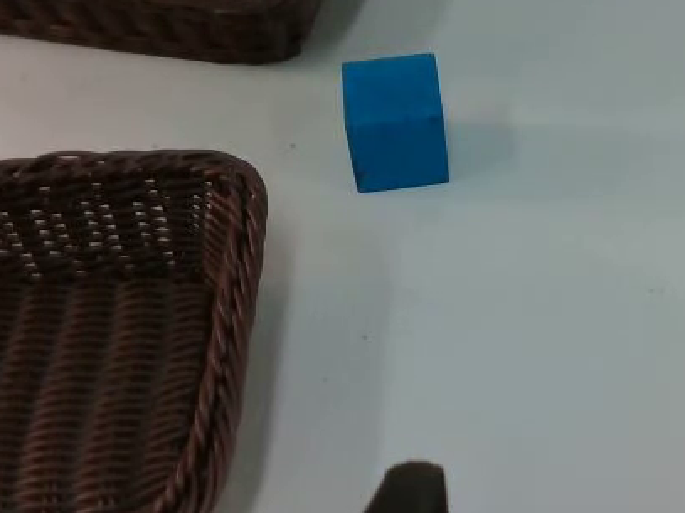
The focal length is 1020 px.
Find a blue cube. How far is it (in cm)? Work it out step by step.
Pixel: (396, 130)
Opposite edges: (386, 57), (402, 188)
Apparent size = sqrt((402 - 386)^2 + (188 - 57)^2) = 132 px
True size ≈ 6.7 cm
Distance from the camera = focal length * true size / apparent size = 1020 * 6.7 / 132 = 51.8 cm
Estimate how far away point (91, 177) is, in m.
0.463
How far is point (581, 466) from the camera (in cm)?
42.8
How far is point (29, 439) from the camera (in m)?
0.435
